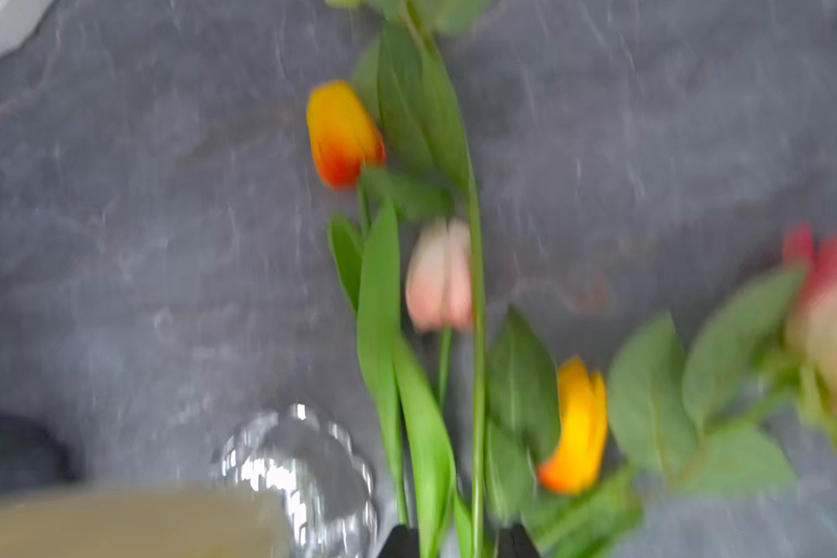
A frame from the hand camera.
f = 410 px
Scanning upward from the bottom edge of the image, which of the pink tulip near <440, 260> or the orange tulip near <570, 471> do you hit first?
The orange tulip.
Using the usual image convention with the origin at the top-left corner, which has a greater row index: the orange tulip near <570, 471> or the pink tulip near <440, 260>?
The orange tulip.
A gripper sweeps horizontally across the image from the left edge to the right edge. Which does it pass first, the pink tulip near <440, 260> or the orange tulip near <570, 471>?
The pink tulip.
